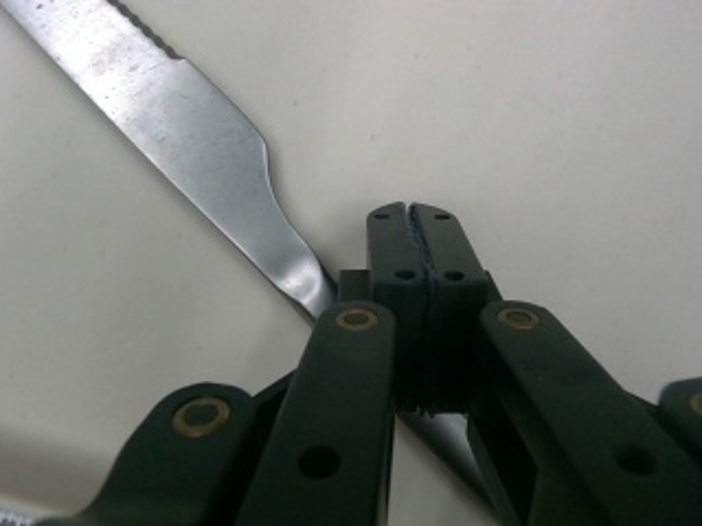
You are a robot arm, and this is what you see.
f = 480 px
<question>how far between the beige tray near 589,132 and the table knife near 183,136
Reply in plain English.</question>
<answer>The Euclidean distance from the beige tray near 589,132 to the table knife near 183,136 measures 0.097 m.</answer>
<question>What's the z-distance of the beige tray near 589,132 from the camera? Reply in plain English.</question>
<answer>The z-distance from the camera to the beige tray near 589,132 is 0.116 m.</answer>
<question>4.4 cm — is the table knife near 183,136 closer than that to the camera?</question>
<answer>No</answer>
